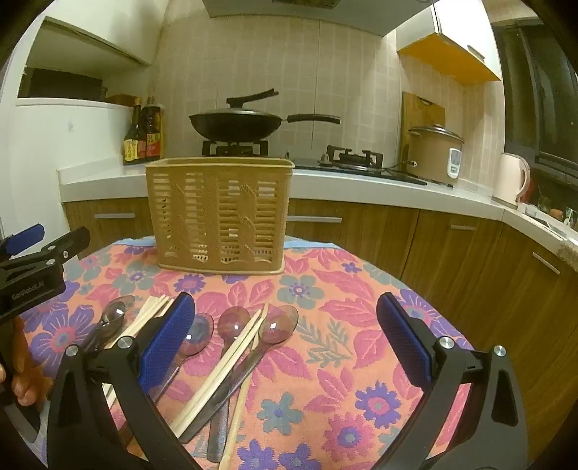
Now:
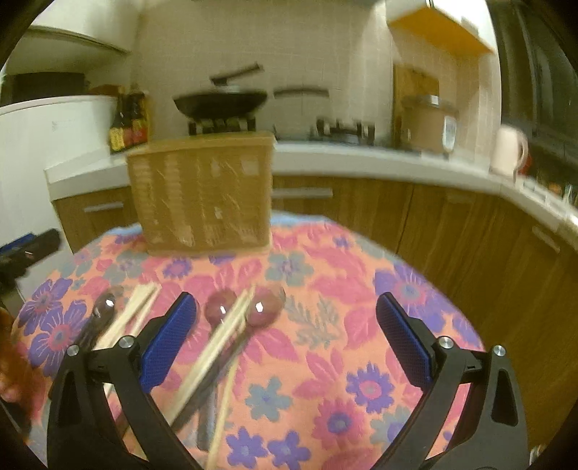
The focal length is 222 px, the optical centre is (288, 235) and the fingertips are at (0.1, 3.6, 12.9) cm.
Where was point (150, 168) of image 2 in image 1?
[168, 181]
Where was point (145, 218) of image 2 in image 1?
[159, 231]
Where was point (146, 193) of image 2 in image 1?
[162, 206]
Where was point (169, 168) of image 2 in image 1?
[188, 183]
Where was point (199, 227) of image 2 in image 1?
[214, 245]
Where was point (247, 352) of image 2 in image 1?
[260, 369]
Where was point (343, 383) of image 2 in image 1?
[352, 399]
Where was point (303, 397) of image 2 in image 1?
[315, 412]
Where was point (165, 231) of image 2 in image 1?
[179, 246]
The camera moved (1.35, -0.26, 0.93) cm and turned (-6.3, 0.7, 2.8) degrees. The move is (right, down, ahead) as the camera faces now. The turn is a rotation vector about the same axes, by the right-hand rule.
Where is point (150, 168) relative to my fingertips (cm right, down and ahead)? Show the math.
In image 1: (168, 181)
Lens distortion: too large to triangulate
Depth by eye ≈ 21.2 cm
Right of the camera ≈ -15.9 cm
Down from the camera ≈ -7.7 cm
From the fingertips = (right, down, depth) - fingertips = (-15.9, -7.7, 21.2) - (0.1, 3.6, 12.9) = (-16.0, -11.3, 8.3) cm
Between the fingers? no
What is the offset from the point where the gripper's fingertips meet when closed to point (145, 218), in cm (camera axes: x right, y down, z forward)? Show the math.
In image 1: (159, 231)
Lens distortion: too large to triangulate
Depth by eye ≈ 24.8 cm
Right of the camera ≈ -18.8 cm
Down from the camera ≈ -2.2 cm
From the fingertips = (right, down, depth) - fingertips = (-18.8, -2.2, 24.8) - (0.1, 3.6, 12.9) = (-18.9, -5.8, 11.9) cm
Between the fingers? no
